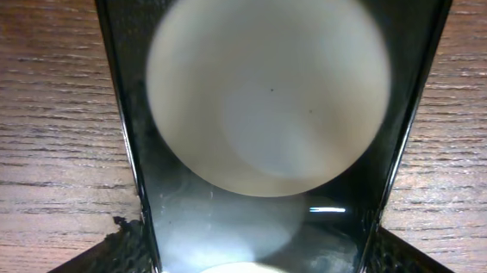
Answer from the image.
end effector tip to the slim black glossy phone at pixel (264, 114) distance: 4.6 centimeters
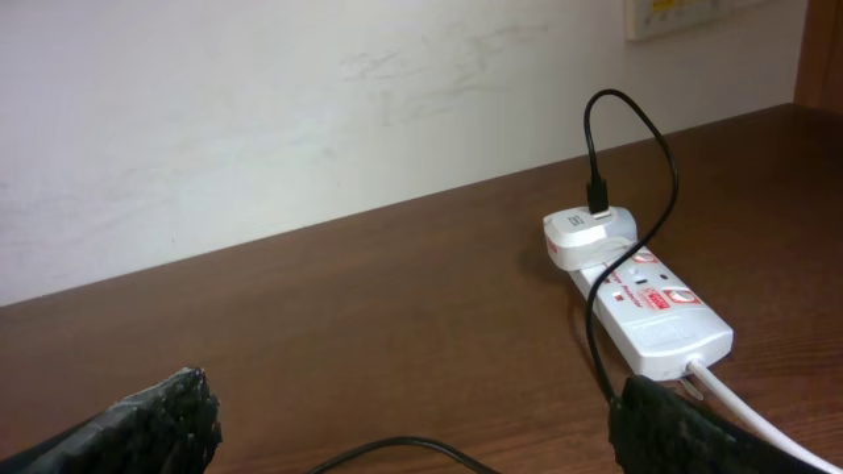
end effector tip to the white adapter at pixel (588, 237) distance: 28.7 centimeters
